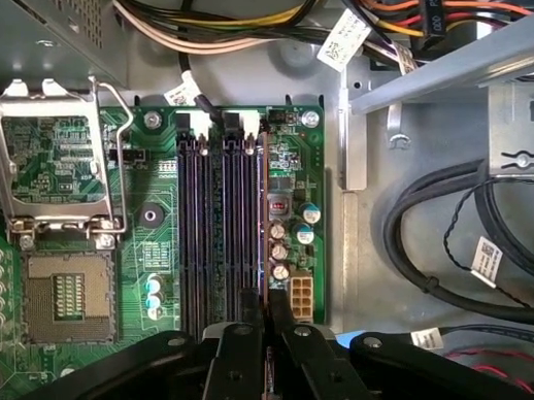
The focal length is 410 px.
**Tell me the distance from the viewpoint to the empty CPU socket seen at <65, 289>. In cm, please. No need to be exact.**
Approximately 19 cm

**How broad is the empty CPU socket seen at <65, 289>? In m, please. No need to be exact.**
Approximately 0.04 m

